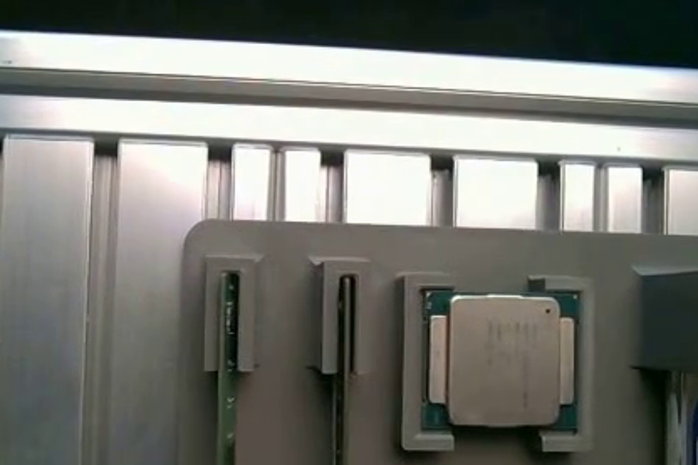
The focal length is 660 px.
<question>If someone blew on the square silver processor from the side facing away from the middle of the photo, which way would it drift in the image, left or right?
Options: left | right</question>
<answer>left</answer>
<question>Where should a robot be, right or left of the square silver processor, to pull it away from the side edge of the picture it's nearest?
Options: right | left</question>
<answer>left</answer>
